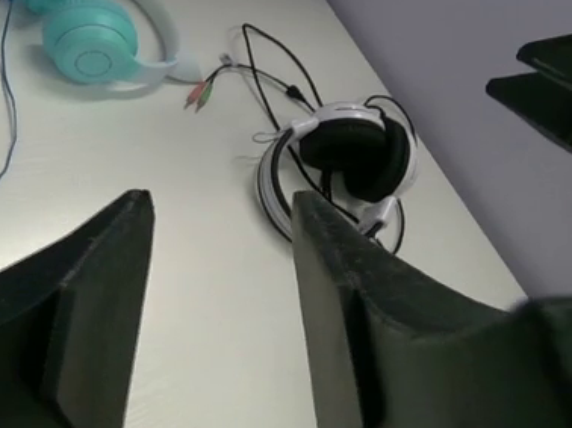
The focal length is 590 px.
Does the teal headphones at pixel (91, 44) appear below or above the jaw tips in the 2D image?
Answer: above
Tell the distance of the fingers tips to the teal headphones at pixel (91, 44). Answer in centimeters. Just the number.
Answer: 41.6
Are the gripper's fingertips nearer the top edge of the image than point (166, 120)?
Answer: no
